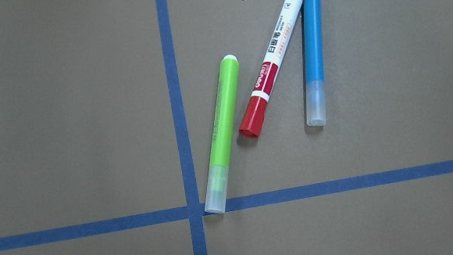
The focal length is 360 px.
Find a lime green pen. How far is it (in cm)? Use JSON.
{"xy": [230, 66], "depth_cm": 30.0}
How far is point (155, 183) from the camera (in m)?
0.286
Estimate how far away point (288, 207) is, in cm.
28.1
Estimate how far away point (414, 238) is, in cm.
27.5
